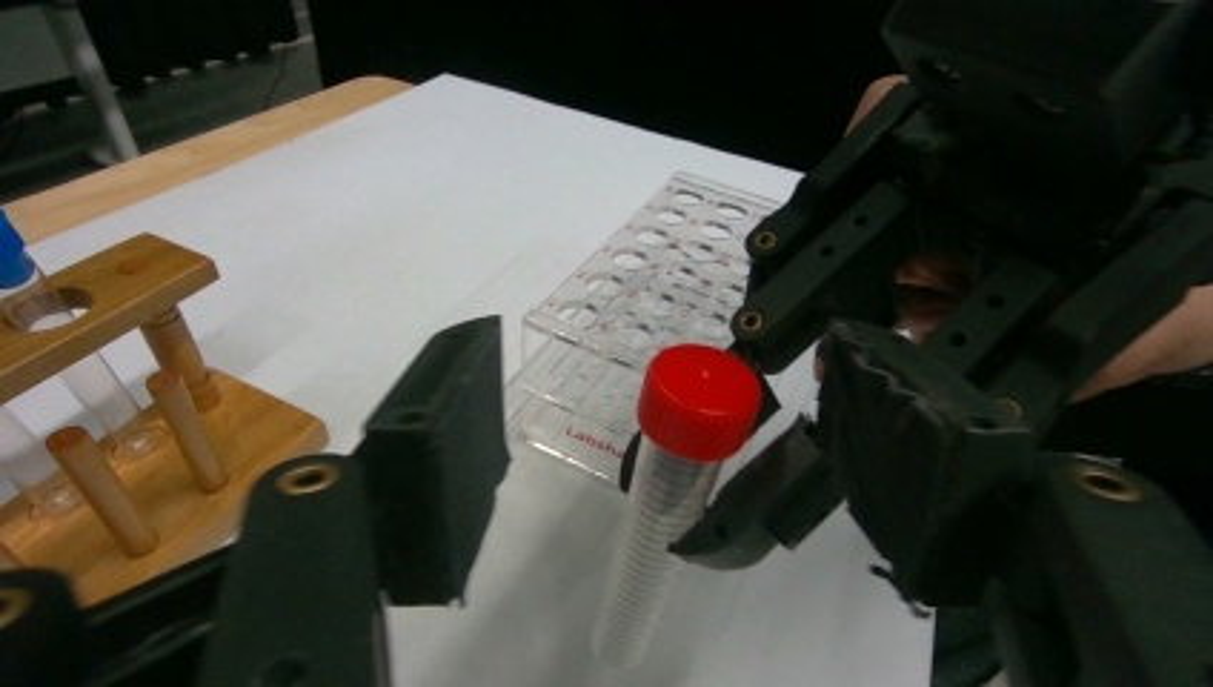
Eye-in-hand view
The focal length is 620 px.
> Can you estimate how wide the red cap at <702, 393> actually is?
0.8 in
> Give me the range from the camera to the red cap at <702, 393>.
4.4 in
